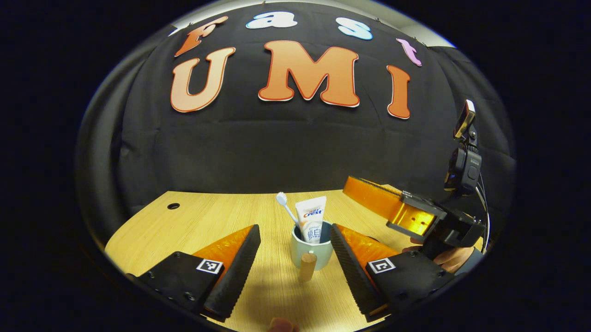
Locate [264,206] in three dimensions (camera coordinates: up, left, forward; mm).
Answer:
(-153, 109, 514)

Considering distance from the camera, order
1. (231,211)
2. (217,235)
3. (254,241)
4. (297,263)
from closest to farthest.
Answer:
(254,241) < (297,263) < (217,235) < (231,211)

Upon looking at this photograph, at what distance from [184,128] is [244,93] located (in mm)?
289

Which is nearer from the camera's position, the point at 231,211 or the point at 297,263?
the point at 297,263

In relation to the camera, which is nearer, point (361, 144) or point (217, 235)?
point (217, 235)

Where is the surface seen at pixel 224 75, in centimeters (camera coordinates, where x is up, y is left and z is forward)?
(40.3, 26.5, 40.4)

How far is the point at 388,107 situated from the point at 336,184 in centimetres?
46.7

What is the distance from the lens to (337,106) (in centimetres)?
49.3

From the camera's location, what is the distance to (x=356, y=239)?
0.354 feet

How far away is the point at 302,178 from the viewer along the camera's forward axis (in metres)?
0.588

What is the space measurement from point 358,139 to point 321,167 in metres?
0.202

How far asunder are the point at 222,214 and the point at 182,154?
13.29 inches

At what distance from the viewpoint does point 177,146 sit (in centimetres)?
47.4

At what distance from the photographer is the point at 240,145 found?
0.516 meters

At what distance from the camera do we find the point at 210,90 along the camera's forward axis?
41.6cm

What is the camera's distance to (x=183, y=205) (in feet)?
1.464

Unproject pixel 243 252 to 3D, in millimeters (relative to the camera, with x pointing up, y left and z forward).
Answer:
(-72, 39, 91)

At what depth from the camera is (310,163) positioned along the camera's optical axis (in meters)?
0.569

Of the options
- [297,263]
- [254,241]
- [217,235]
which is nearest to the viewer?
[254,241]

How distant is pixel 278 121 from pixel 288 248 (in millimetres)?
450

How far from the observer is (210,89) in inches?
16.37

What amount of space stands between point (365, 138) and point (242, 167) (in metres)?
0.516
